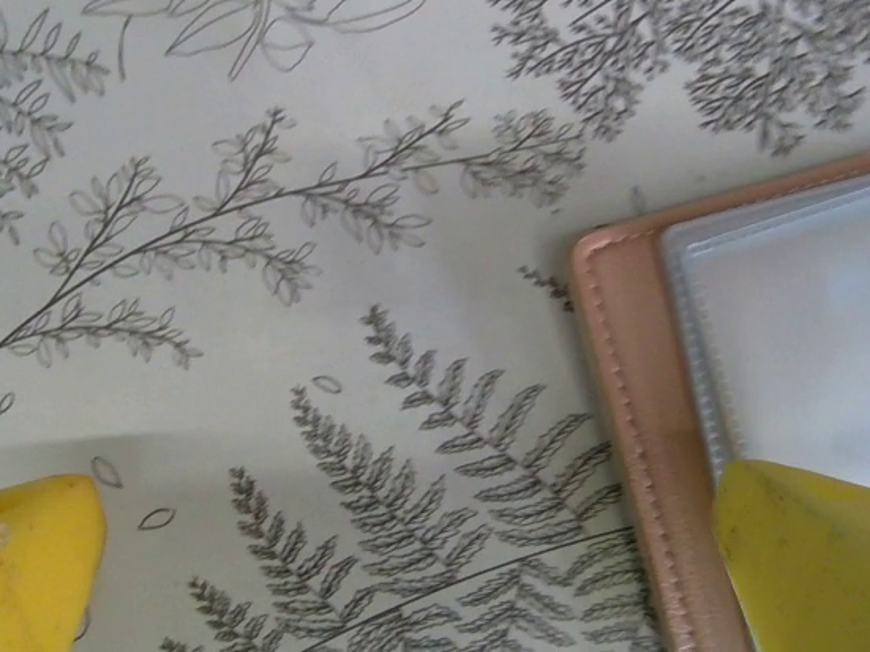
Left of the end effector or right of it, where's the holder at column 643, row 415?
right
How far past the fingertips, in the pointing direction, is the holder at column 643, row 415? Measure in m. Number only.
0.017
